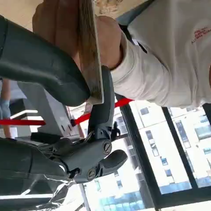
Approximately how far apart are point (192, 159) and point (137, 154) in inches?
35.98

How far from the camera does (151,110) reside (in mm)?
3737

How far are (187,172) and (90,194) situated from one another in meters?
1.985

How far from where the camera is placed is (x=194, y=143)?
3261 mm

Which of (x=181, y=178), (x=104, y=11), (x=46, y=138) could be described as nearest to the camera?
(x=104, y=11)

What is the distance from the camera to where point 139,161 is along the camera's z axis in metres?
3.594

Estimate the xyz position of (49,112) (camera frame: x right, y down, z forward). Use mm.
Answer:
(-385, 50, 1289)

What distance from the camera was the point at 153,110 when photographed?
372.3cm

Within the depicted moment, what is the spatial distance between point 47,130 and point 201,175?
2813mm

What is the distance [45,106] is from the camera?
4.277ft

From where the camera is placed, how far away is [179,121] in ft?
11.291

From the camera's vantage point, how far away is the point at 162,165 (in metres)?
3.443

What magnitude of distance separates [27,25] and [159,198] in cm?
353.0

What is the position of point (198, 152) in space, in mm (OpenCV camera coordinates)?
(1510, 774, 3199)

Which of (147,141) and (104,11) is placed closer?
(104,11)

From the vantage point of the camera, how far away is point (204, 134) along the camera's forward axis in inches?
126.89

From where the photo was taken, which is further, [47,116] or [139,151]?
[139,151]
